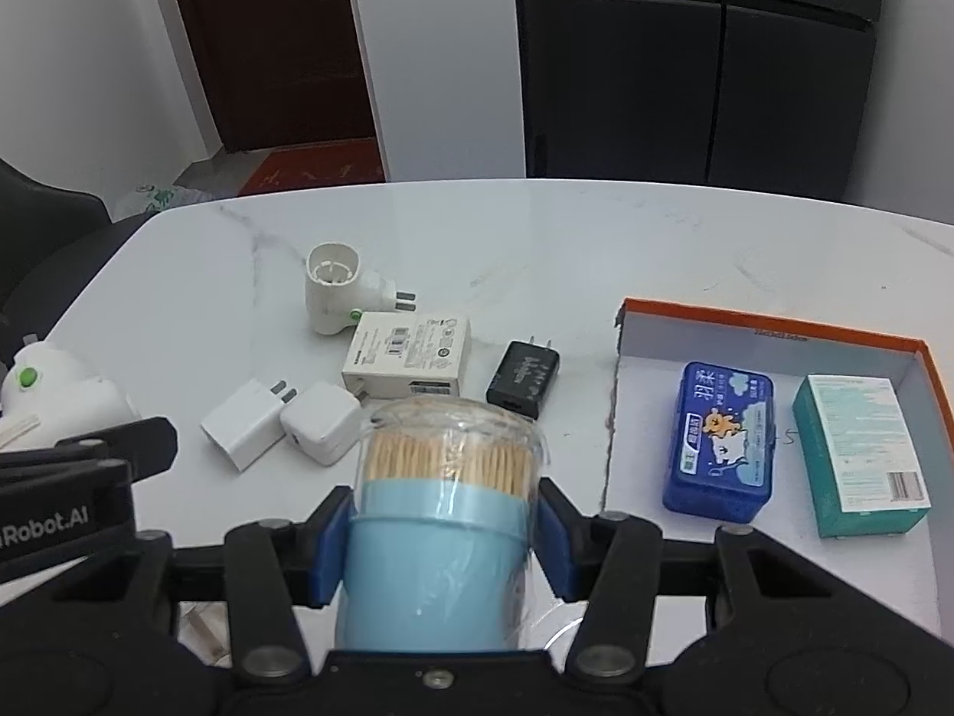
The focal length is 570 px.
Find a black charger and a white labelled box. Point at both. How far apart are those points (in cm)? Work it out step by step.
Black charger: pixel (524, 377), depth ≈ 35.0 cm
White labelled box: pixel (409, 352), depth ≈ 37.0 cm
Offset across the image ≈ 7.3 cm
Depth offset = 37.0 − 35.0 = 2.0 cm
Total distance = √(offset across the image² + depth offset²) = √(7.3² + 2.0²) = 7.6 cm
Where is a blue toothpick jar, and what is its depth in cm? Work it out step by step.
Pixel: (436, 524)
Edges: (350, 517), (530, 539)
Apparent size = √((530 − 350)² + (539 − 517)²) = 181 px
Physical size ≈ 3.8 cm
Distance = focal length × physical size / apparent size = 570 × 3.8 / 181 = 12.0 cm
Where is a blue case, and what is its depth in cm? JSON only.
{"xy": [720, 439], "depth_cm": 28.3}
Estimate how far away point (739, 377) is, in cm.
30.9
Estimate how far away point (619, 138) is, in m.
1.221
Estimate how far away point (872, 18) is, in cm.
83.3
